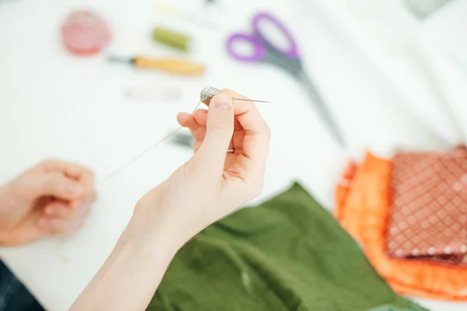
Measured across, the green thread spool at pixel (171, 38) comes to 2.0 centimeters.
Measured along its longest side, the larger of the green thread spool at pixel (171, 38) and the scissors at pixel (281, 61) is the scissors.
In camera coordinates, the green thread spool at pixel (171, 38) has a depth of 93.8 centimeters.
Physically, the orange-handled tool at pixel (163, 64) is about 12.1 centimeters in length.
